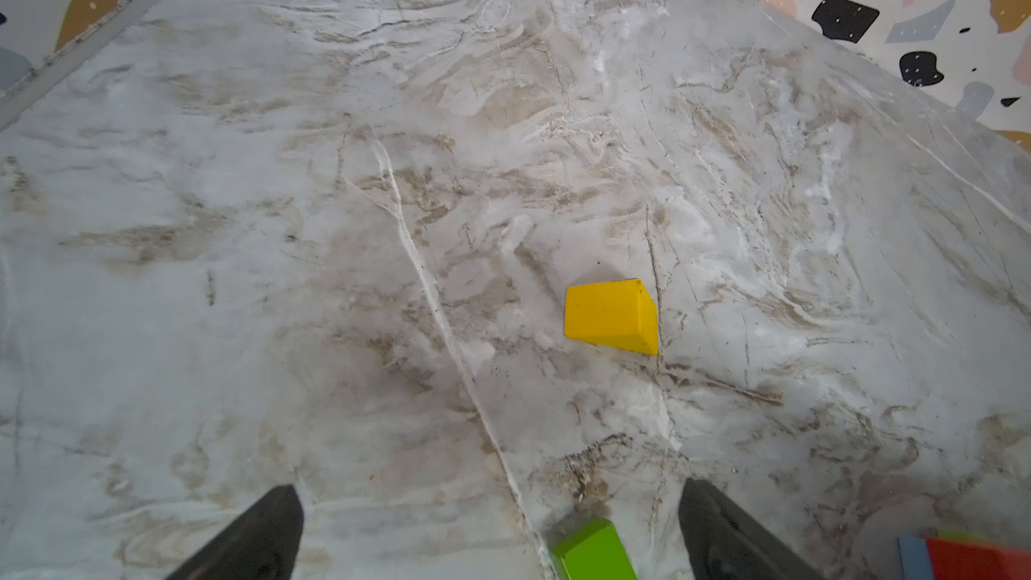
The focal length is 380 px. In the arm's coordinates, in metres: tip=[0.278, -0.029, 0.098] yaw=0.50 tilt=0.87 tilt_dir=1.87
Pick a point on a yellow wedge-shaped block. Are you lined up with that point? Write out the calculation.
Yellow wedge-shaped block: pixel (611, 317)
Going straight down, the gripper lands at: (445, 487)
Offset right in the picture: about 0.082 m
Offset up in the picture: about 0.076 m
Picture right, in the arm's axes = (cos(yaw), sin(yaw)) = (cos(0.50), sin(0.50)) = (0.878, 0.479)
Picture up, in the arm's axes = (-sin(yaw), cos(yaw)) = (-0.479, 0.878)
Move = offset right * picture right + offset up * picture up = 0.082 * (0.878, 0.479) + 0.076 * (-0.479, 0.878) = (0.036, 0.106) m
Goal = tip + move = (0.278, -0.029) + (0.036, 0.106) = (0.314, 0.077) m
Distance to move = sqrt(0.036^2 + 0.106^2) = 0.112 m
Lined up (within 0.02 m)? 0.112 >= 0.02, so no
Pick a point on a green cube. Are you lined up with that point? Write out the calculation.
Green cube: pixel (593, 565)
Going straight down, the gripper lands at: (445, 487)
Offset right in the picture: about 0.064 m
Offset up in the picture: about -0.029 m
Picture right, in the arm's axes = (cos(yaw), sin(yaw)) = (cos(0.50), sin(0.50)) = (0.878, 0.479)
Picture up, in the arm's axes = (-sin(yaw), cos(yaw)) = (-0.479, 0.878)
Move = offset right * picture right + offset up * picture up = 0.064 * (0.878, 0.479) + (-0.029) * (-0.479, 0.878) = (0.070, 0.005) m
Goal = tip + move = (0.278, -0.029) + (0.070, 0.005) = (0.348, -0.024) m
Distance to move = sqrt(0.070^2 + 0.005^2) = 0.070 m
Lined up (within 0.02 m)? 0.070 >= 0.02, so no
